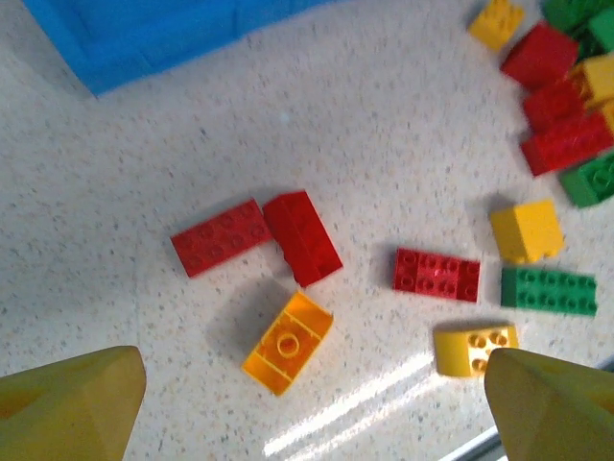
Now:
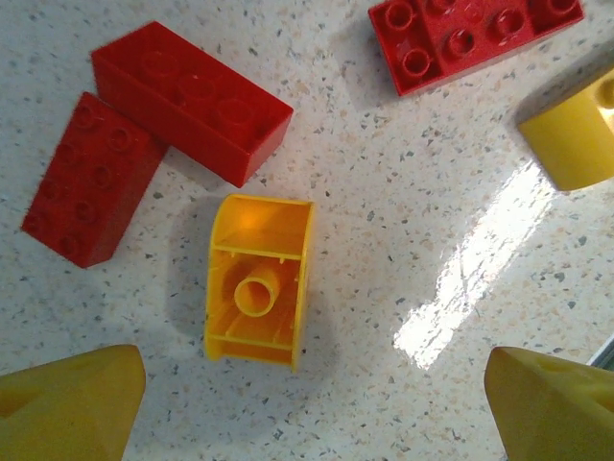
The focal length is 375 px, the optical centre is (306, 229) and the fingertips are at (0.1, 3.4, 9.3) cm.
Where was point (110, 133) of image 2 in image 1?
[255, 225]
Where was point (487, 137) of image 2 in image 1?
[418, 329]
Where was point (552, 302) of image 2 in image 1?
[411, 430]
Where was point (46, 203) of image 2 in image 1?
[196, 234]
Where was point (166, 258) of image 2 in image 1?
[227, 297]
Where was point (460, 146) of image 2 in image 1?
[404, 326]
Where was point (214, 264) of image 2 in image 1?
[279, 319]
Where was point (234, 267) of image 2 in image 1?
[284, 325]
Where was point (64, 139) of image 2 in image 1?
[230, 212]
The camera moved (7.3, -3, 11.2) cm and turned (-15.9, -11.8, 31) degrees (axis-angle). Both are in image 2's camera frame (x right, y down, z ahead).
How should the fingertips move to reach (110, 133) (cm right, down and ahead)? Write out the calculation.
Match in image 1: (255, 225)
Lens distortion: small
With the camera's turn undone = (255, 225) rotated by (15.9, 11.8, -31) degrees = (306, 130)
Disparity in x = 306 − 110 = 196 px
Pixels from centre = 306 − 306 = 0 px
Depth = (focal length × move right − pixels from centre × move ahead) ÷ disparity = (375 × 7.3 − 0 × 11.2) ÷ 196 = (2737.5 − 0) ÷ 196 = 2737.5 ÷ 196 = 14.0 cm
Right of the camera = (x − centre x) × depth ÷ focal length = (110 − 306) × 14.0 ÷ 375 = -7.3 cm
Down from the camera = (y − centre y) × depth ÷ focal length = (133 − 229) × 14.0 ÷ 375 = -3.6 cm
Offset = (right, down, depth) − fingertips = (-7.3, -3.6, 14.0) − (0.1, 3.4, 9.3) = (-7.4, -7.0, 4.7) cm
Would closing now pinch that exact spot? no
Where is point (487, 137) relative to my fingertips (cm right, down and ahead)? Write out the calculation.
Match in image 1: (418, 329)
Lens distortion: small
With the camera's turn undone = (418, 329) rotated by (15.9, 11.8, -31) degrees = (515, 133)
Disparity in x = 515 − 487 = 28 px
Pixels from centre = 515 − 306 = 209 px
Depth = (focal length × move right − pixels from centre × move ahead) ÷ disparity = (375 × 7.3 − 209 × 11.2) ÷ 28 = (2737.5 − 2340.8) ÷ 28 = 396.7 ÷ 28 = 14.2 cm
Right of the camera = (x − centre x) × depth ÷ focal length = (487 − 306) × 14.2 ÷ 375 = 6.9 cm
Down from the camera = (y − centre y) × depth ÷ focal length = (137 − 229) × 14.2 ÷ 375 = -3.5 cm
Offset = (right, down, depth) − fingertips = (6.9, -3.5, 14.2) − (0.1, 3.4, 9.3) = (6.8, -6.9, 4.9) cm
Would closing now pinch that exact spot? no
